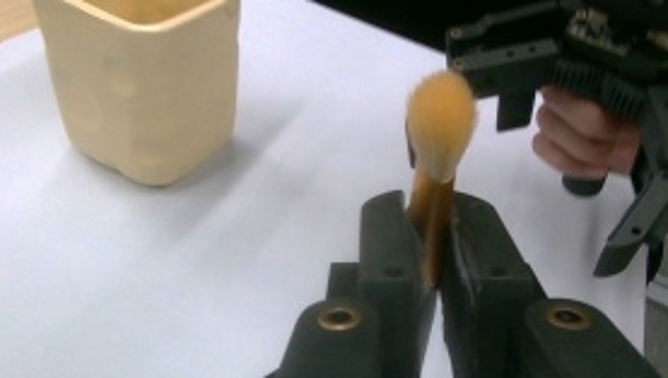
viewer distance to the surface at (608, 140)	10.1 inches
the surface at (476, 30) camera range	10.2 inches
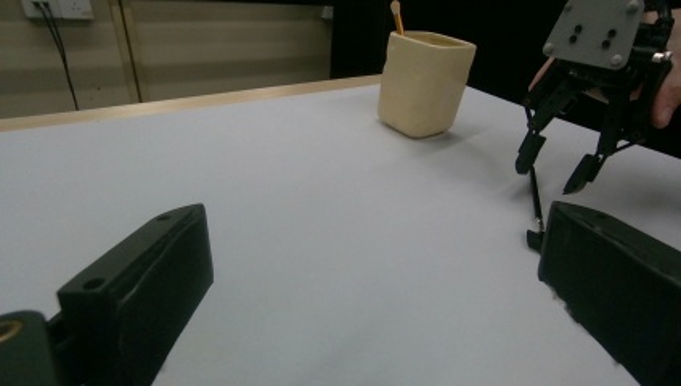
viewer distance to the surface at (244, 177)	12.4 inches
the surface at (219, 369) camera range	6.7 inches
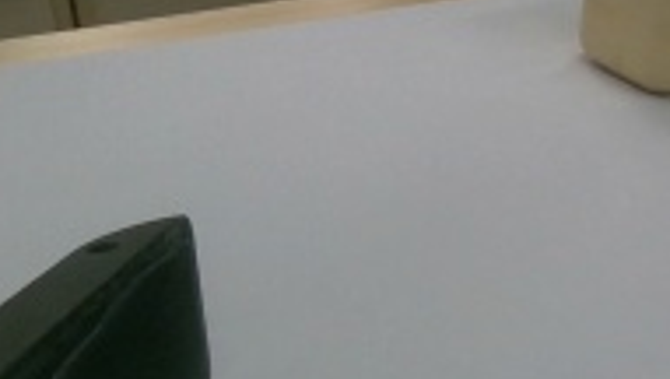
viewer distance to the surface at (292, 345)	9.8 inches
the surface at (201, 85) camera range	16.3 inches
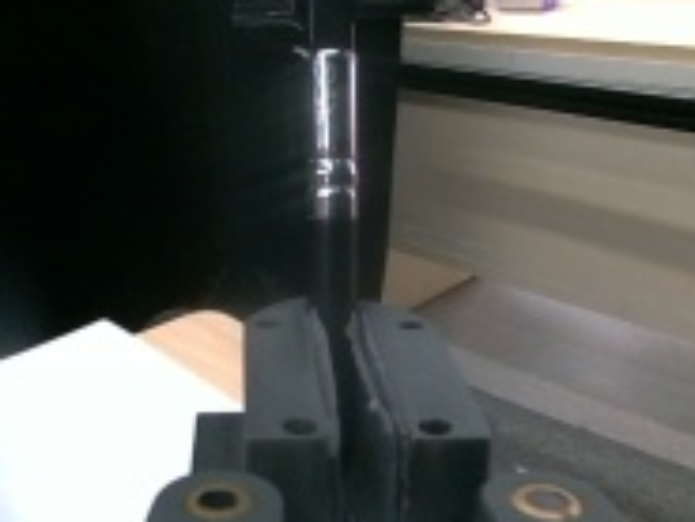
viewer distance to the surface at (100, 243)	43.5 inches
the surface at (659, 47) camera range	52.3 inches
